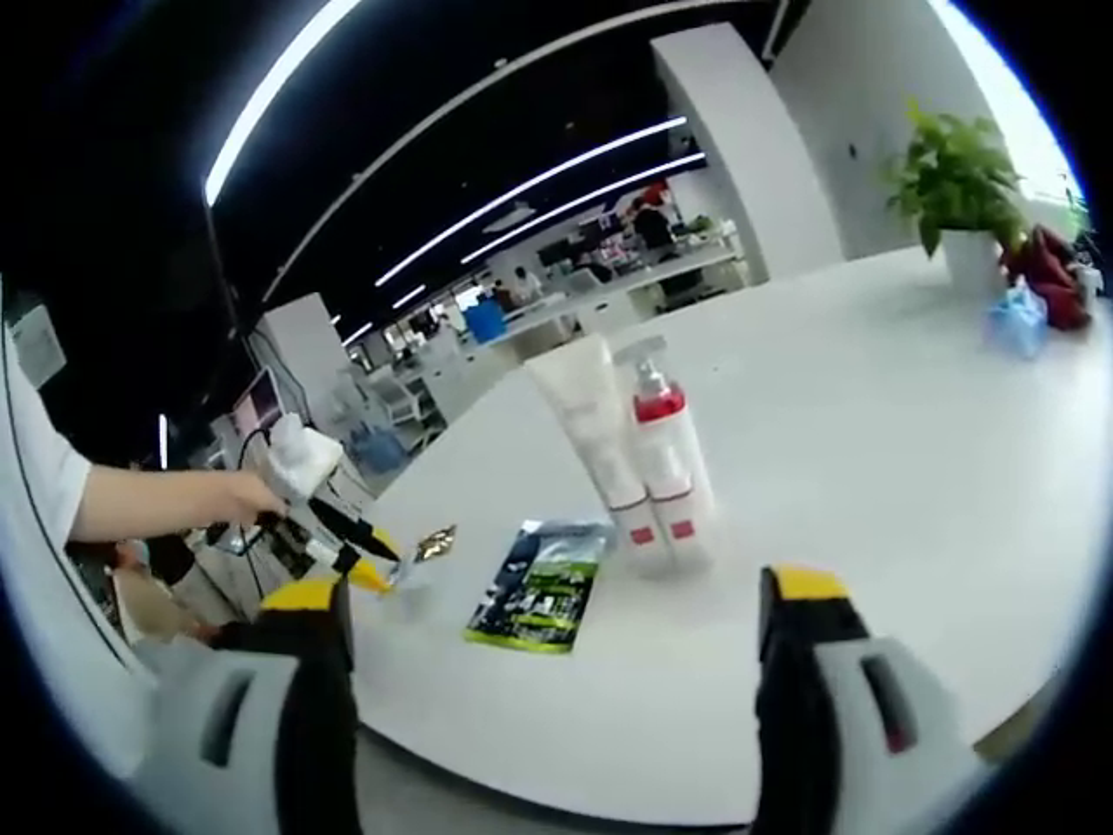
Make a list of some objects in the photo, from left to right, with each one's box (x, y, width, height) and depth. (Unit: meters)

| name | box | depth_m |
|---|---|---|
| computer monitor | [231, 367, 54, 71] | 0.635 |
| blue plastic bag | [350, 424, 57, 51] | 3.449 |
| office chair | [367, 367, 66, 87] | 3.434 |
| small gold packet | [414, 525, 43, 39] | 0.455 |
| green and black packet | [464, 520, 150, 134] | 0.288 |
| white squeeze tube | [525, 336, 143, 226] | 0.252 |
| computer monitor | [537, 238, 37, 30] | 4.860 |
| computer monitor | [577, 212, 46, 38] | 4.477 |

